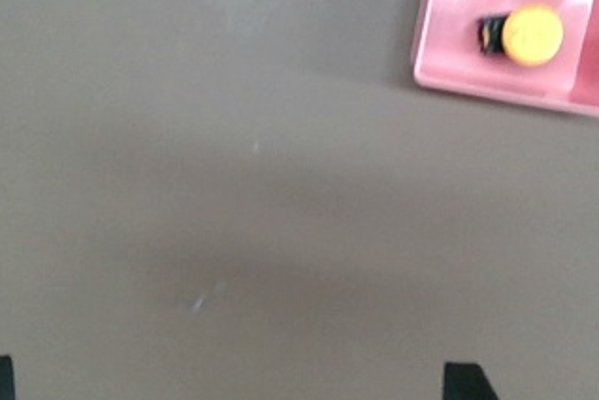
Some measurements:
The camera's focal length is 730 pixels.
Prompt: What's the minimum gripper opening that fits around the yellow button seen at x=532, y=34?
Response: 38 mm.

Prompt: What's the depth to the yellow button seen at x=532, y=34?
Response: 470 mm.

